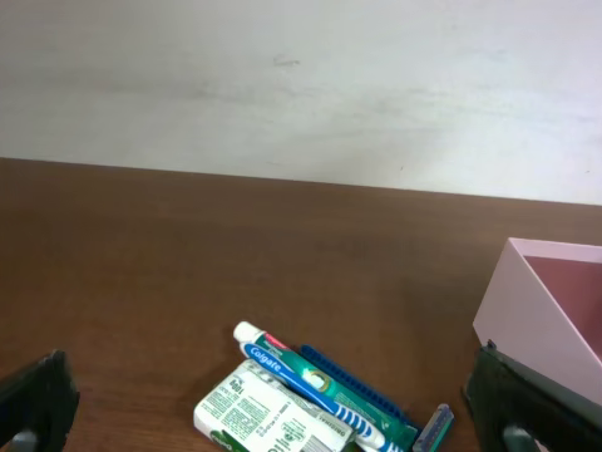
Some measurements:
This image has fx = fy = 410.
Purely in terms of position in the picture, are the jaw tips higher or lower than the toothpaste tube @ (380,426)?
higher
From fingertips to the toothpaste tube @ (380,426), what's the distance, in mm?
about 200 mm
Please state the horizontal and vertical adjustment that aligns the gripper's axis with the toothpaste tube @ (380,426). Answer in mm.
right 68 mm, down 155 mm
